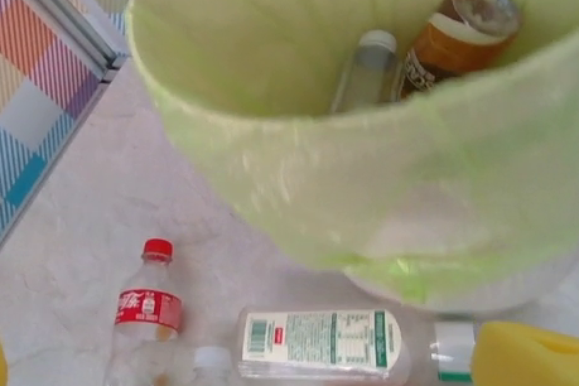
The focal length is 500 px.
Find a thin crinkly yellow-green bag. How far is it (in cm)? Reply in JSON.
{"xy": [440, 194], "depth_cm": 19.1}
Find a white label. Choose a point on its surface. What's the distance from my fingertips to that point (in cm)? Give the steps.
Where the fingertips would meet: at (236, 351), depth ~ 9.3 cm
White label: at (362, 339), depth ~ 35.2 cm
Ahead = object depth - fingertip depth = 35.2 - 9.3 = 25.9 cm
Right of the fingertips ~ 9.4 cm
Down from the fingertips ~ 9.0 cm
Distance = sqrt(ahead**2 + right**2 + down**2) = sqrt(25.9**2 + 9.4**2 + 9.0**2) = 29.0 cm
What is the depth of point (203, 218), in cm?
55.9
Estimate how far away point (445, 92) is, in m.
0.152
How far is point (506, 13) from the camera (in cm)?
35.3
